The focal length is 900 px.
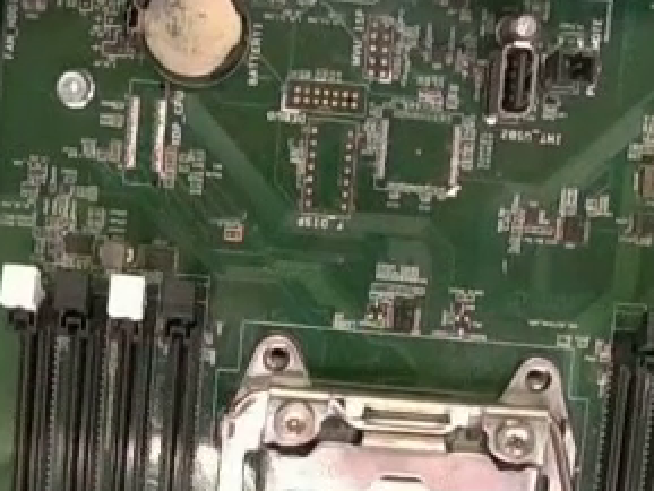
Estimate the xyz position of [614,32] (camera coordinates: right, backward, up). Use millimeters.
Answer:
(62, -190, 46)

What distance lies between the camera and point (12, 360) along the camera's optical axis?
7.53 inches

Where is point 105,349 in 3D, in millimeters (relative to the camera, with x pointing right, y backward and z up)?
(-47, -191, -22)

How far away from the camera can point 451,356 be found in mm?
194

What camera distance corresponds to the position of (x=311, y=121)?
19.0 cm

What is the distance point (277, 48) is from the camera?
189mm

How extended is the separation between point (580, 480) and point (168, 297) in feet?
0.32

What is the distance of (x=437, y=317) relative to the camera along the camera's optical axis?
7.60 inches

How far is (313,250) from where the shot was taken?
19.2 centimetres

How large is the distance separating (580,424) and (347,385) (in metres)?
0.05

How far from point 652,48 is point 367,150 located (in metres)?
0.07

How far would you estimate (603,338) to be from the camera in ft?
0.64

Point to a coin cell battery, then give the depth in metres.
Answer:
(191, 32), 0.183 metres

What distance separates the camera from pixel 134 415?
0.19 meters

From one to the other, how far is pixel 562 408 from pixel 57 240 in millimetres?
114
